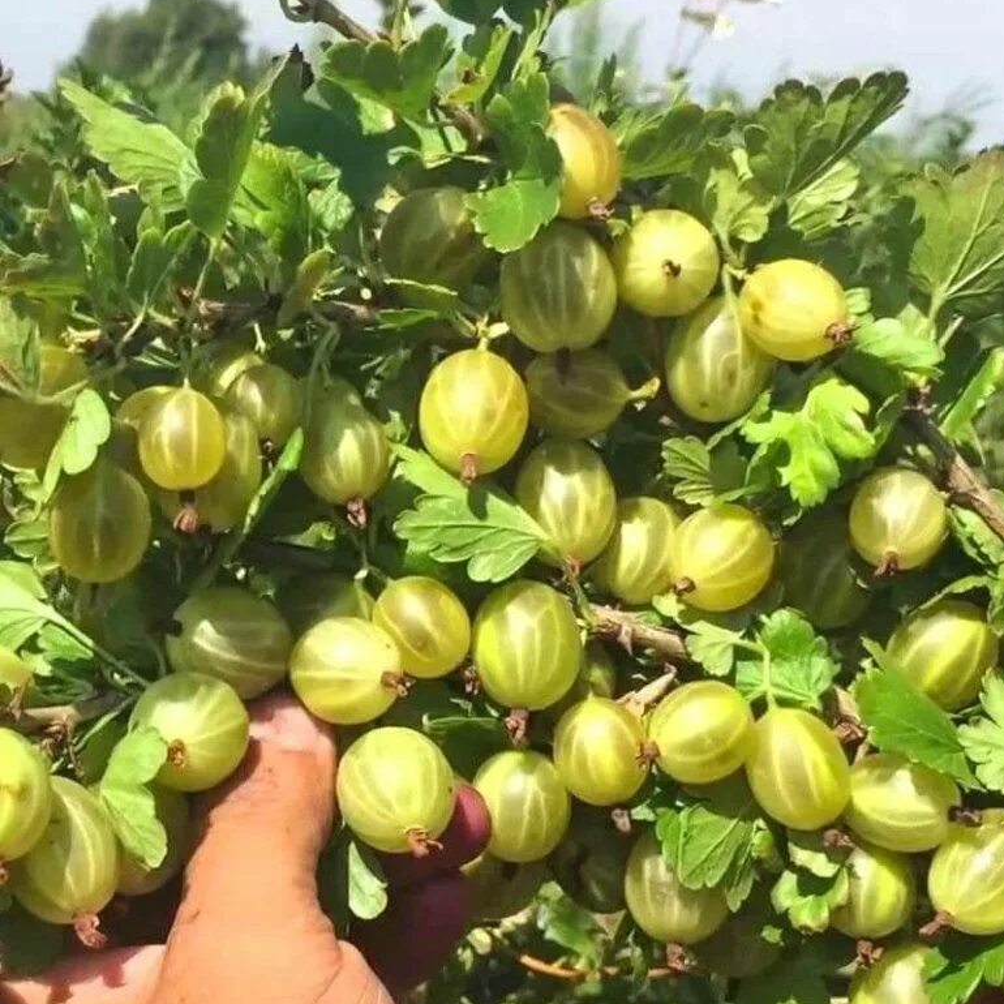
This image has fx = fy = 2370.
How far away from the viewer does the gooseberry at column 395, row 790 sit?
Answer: approx. 39.4 centimeters
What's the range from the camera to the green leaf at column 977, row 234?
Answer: approx. 42.3 centimeters
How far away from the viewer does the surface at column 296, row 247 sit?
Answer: approx. 39.9 centimeters
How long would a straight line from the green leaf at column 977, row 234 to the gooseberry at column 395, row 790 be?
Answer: approx. 14.3 centimeters
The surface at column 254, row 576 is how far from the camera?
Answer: approx. 42.2 centimeters
